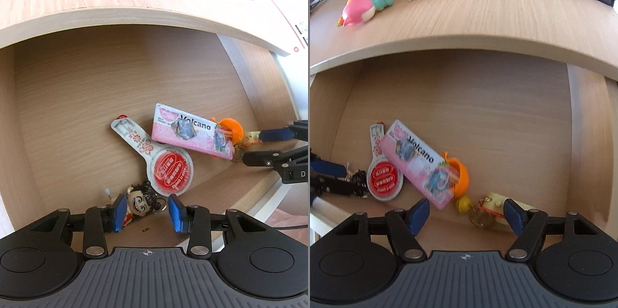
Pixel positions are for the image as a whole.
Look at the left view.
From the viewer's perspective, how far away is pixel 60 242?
5.9 centimetres

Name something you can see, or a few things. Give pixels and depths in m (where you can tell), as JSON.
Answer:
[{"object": "orange ring toy", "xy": [230, 126]}, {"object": "cartoon-figure keychain", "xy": [141, 202], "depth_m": 0.178}, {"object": "yellow charm keychain", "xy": [250, 139]}, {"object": "cable", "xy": [300, 226]}, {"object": "white printed sheet", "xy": [300, 28]}, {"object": "red lid", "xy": [171, 171], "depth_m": 0.191}]

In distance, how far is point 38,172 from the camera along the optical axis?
5.98 inches

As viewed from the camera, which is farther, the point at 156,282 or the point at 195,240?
the point at 195,240

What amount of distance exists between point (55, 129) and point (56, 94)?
0.134 feet

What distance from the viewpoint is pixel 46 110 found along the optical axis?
0.160 m

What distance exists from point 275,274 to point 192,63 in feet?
0.934

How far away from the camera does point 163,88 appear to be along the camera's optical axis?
224 millimetres

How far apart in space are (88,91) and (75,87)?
0.017m

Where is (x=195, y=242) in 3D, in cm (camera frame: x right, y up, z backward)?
(1.7, -3.7, -6.6)

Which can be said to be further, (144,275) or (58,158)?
(58,158)

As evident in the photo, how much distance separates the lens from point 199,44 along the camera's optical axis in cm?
26.8

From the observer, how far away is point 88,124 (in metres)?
0.179

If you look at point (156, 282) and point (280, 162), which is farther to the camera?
point (280, 162)

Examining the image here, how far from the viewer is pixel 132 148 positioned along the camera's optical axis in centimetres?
19.9

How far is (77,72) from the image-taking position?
178 mm

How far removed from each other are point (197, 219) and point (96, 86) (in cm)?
17.5

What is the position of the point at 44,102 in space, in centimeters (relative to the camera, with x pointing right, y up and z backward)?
(-11.9, 5.6, -15.9)
